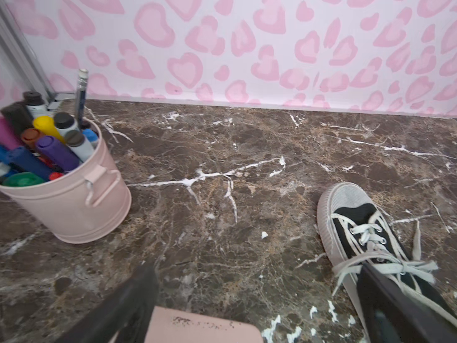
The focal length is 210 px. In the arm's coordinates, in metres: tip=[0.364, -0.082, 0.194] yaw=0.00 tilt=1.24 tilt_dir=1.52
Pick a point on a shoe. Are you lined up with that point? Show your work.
Shoe: pixel (359, 239)
Where the gripper would land if lowered vertically: (228, 329)
Offset right in the image: about 0.164 m
Offset up in the image: about 0.088 m
Image right, in the arm's axes = (cos(yaw), sin(yaw)) = (cos(0.00), sin(0.00)) = (1.000, 0.000)
Image up, in the arm's axes = (-sin(yaw), cos(yaw)) = (0.000, 1.000)
Move = offset right * image right + offset up * image up = 0.164 * (1.000, 0.000) + 0.088 * (0.000, 1.000) = (0.164, 0.088) m
New position = tip + move = (0.364, -0.082) + (0.164, 0.088) = (0.528, 0.006) m
Length of the move = sqrt(0.164^2 + 0.088^2) = 0.186 m
Lined up (within 0.02 m)? 0.186 >= 0.02, so no
